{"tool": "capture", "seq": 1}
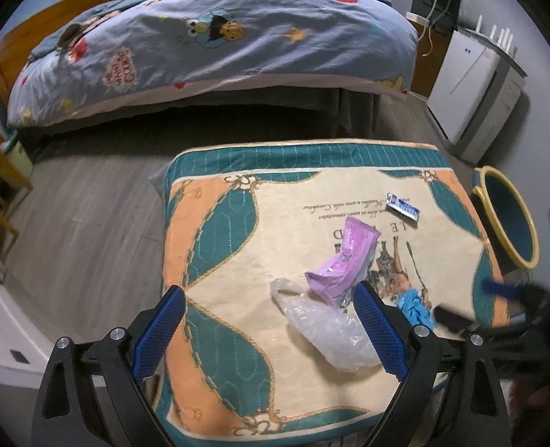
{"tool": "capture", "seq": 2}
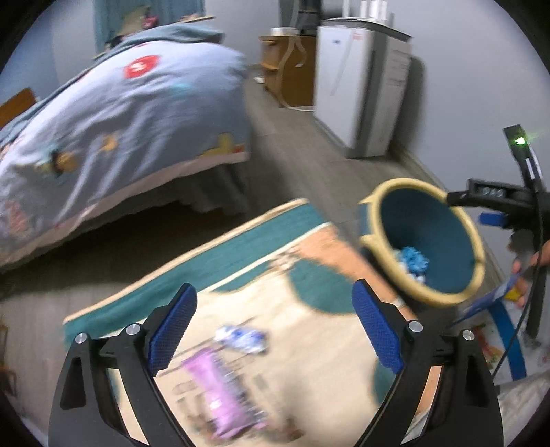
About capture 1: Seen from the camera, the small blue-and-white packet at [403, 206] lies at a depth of 279 millimetres.
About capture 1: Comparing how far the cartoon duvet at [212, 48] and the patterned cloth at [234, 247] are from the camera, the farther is the cartoon duvet.
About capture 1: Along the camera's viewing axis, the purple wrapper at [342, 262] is 231 millimetres out.
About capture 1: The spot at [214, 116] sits 761 millimetres from the camera.
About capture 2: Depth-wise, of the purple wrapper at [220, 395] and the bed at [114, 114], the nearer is the purple wrapper.
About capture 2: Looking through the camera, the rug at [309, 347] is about 222 millimetres away.
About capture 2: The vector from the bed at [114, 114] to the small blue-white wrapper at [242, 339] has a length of 436 millimetres.
